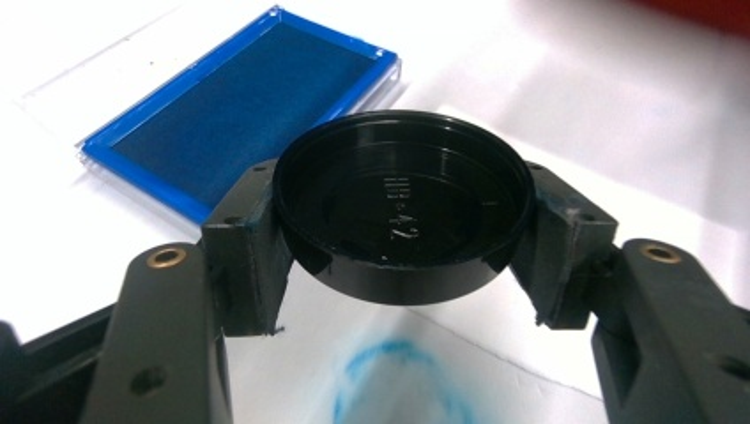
**Question:** Where in 3D space is the stain, relative to the camera? Use the camera axes x forward, y left, z up and give the answer in inches.
**Answer:** [5.1, -0.3, -2.4]

